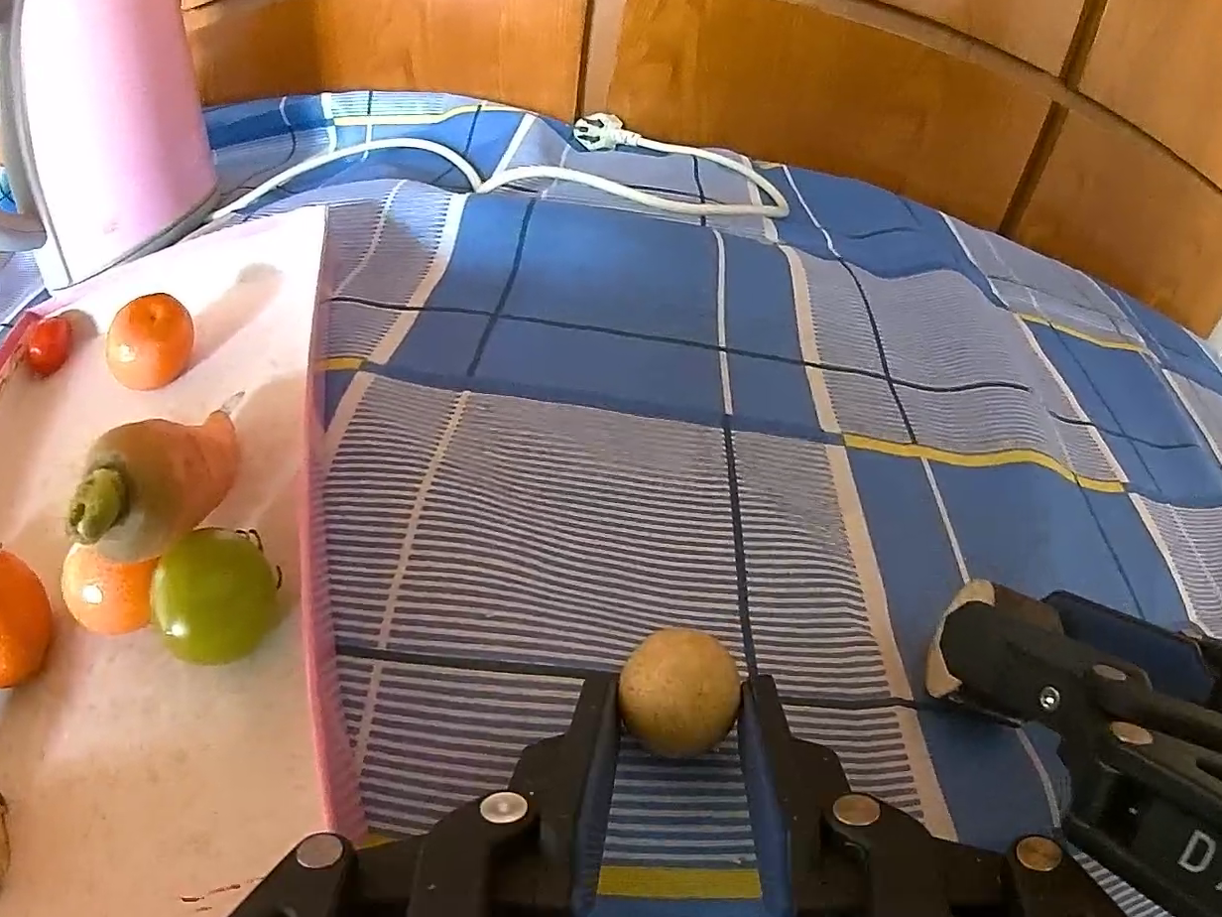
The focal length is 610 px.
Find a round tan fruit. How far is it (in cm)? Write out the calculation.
Pixel: (677, 690)
Opposite edges: (679, 627), (679, 758)
Size in pixels = 758 - 627 = 131 px
True size ≈ 2.6 cm
Depth = focal length · true size / size in pixels = 610 · 2.6 / 131 = 12.1 cm
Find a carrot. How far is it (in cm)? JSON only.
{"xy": [154, 485], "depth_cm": 8.3}
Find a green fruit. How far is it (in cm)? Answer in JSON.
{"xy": [212, 595], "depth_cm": 10.5}
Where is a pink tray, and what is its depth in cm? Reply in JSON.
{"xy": [183, 792], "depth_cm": 9.7}
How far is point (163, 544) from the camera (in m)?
0.090
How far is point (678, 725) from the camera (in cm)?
11.0
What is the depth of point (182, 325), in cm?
16.8
